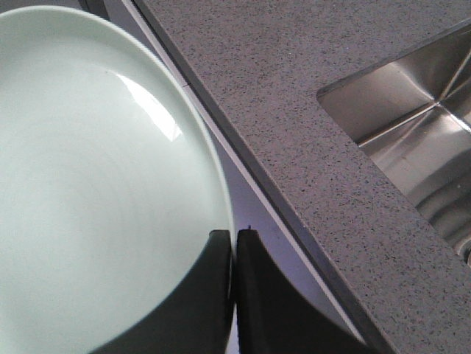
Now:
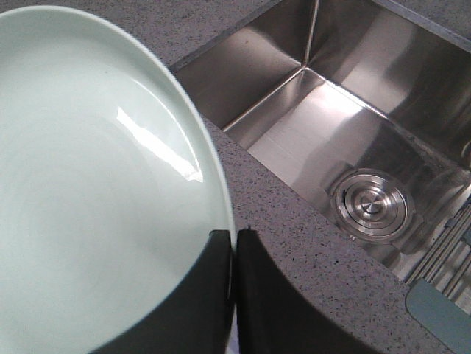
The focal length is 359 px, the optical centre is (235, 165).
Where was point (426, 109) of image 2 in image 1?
out of view
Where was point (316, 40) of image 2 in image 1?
[461, 80]
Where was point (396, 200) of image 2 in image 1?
out of view
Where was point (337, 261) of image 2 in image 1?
out of view
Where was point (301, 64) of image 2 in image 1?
[434, 100]
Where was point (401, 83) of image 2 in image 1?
out of view
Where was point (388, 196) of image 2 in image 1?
out of view
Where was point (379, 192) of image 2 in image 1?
out of view
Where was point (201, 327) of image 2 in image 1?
on the gripper
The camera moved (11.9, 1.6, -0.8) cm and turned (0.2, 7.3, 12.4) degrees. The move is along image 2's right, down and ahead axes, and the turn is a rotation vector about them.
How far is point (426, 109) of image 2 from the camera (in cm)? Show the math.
Match in image 1: out of view, so can't triangulate
Depth by eye ≈ 60.7 cm
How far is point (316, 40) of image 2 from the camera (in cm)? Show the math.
Match in image 1: (461, 80)
Lens distortion: small
With the camera's turn undone = (461, 80) rotated by (-0.2, -7.3, -12.4) degrees = (381, 48)
Shift in x = 381 − 316 = 65 px
Pixels from centre = 381 − 235 = 146 px
Depth = (focal length × move right − pixels from centre × move ahead) / shift = (359 × 11.9 − 146 × (-0.8)) / 65 = (4272.1 − (-116.8)) / 65 = 4388.9 / 65 = 67.5 cm
